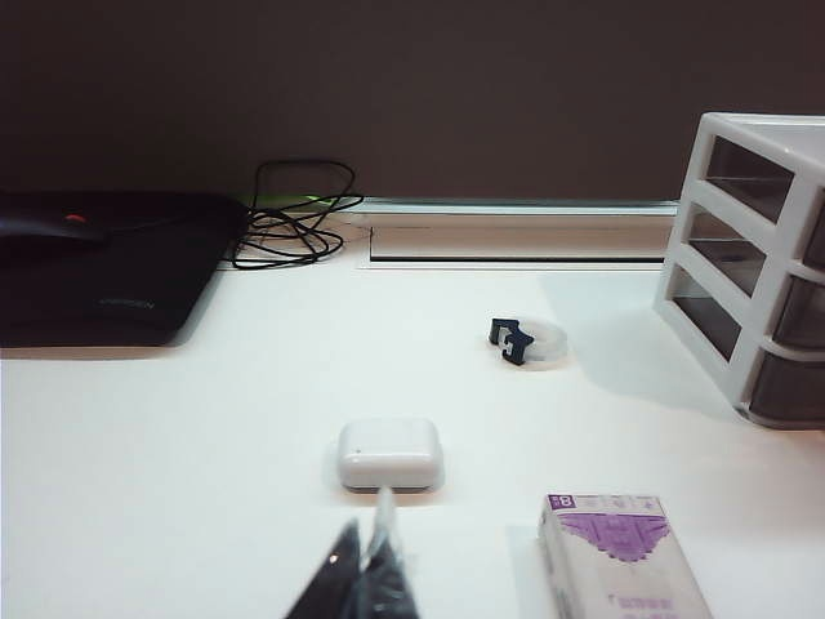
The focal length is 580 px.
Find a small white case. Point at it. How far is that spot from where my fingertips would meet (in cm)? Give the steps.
Where the fingertips would meet: at (366, 545), depth ≈ 9.5 cm
Small white case: at (382, 451), depth ≈ 30.8 cm
Forward = object depth − fingertip depth = 30.8 − 9.5 = 21.3 cm
Right of the fingertips ≈ -1.2 cm
Down from the fingertips ≈ 3.6 cm
Distance = √(forward² + right² + down²) = √(21.3² + (-1.2)² + 3.6²) = 21.6 cm
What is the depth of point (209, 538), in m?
0.28
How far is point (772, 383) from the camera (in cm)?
35.4
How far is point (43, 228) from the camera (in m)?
0.50
